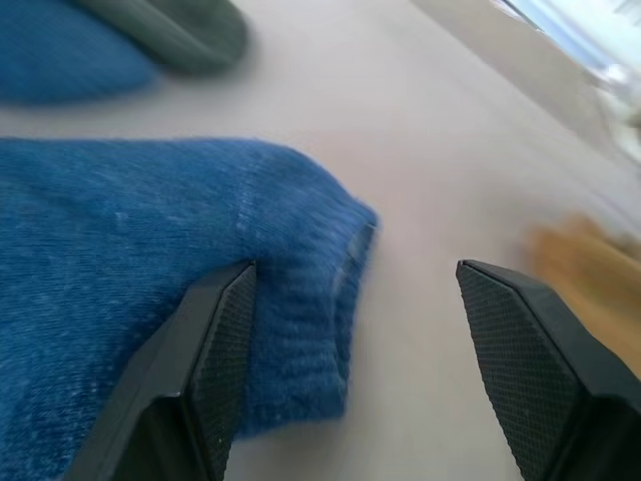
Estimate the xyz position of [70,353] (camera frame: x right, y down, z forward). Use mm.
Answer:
(-45, 20, 71)

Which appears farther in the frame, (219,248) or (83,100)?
(83,100)

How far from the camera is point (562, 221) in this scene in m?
0.221

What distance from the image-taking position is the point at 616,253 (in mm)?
180

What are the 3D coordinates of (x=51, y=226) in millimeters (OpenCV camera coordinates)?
(-57, -3, 84)

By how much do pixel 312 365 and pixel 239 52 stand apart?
137 millimetres

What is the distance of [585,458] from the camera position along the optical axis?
0.060 m

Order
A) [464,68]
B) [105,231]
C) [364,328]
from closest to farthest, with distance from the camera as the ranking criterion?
[105,231] < [364,328] < [464,68]

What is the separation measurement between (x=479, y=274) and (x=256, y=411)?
60 mm

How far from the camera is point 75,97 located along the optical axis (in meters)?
0.120

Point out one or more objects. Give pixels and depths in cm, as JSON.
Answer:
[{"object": "blue sock", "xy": [121, 261], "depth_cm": 8.6}]

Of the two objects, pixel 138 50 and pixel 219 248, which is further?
pixel 138 50

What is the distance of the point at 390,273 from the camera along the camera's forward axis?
13.2cm

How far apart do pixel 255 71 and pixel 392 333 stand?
121 millimetres

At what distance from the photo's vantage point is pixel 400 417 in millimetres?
103

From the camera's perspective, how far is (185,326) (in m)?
0.070

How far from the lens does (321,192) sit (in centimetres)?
13.0
